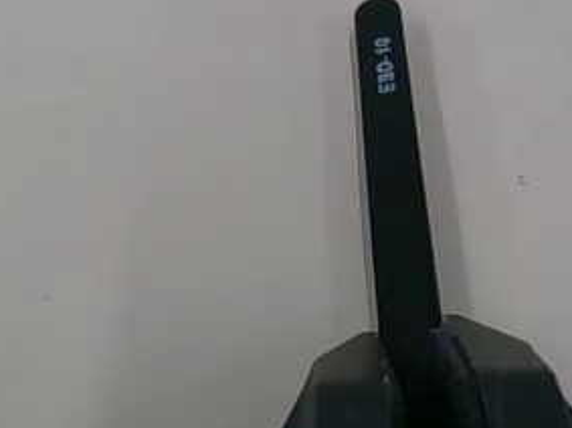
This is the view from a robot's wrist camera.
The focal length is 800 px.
Question: does pixel (494,150) sit closer to the lens than pixel (279,59) does
(yes/no)
Answer: Yes.

Question: distance camera pixel (142,305)
(in mm) Just the number.
Answer: 120

Question: Checking: how far is pixel (423,156) from my camera right now? (in mm) Just the number.
Answer: 129

Question: Where along the depth axis is pixel (506,418), counting from the camera? (in mm) Just the number.
Answer: 66

Question: i need the depth for pixel (102,388)
(in mm) Just the number.
Answer: 113

Question: How far off is pixel (279,59) from pixel (423,156)? (in mm) Just the number.
Answer: 37

Question: Say whether pixel (132,219) is located less than 77 millimeters from the camera that shot this. (yes/no)
Answer: No.

Question: Work out how far pixel (102,388) is from pixel (142,305). (in mm) Just the number.
Answer: 14

